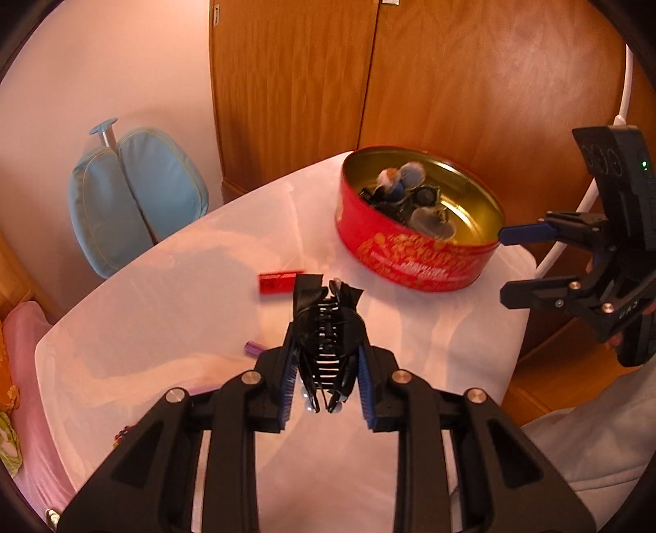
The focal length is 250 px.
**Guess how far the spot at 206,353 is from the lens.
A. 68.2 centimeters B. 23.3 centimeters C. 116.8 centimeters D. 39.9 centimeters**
B.

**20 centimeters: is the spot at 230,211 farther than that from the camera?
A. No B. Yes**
B.

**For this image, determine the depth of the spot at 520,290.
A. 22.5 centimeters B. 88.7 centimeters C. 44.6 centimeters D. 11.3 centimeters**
D.

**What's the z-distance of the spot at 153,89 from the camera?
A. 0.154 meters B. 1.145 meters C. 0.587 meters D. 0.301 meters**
C.

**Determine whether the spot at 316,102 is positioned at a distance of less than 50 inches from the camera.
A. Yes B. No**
A.

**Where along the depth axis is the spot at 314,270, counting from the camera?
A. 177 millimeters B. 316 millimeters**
B.

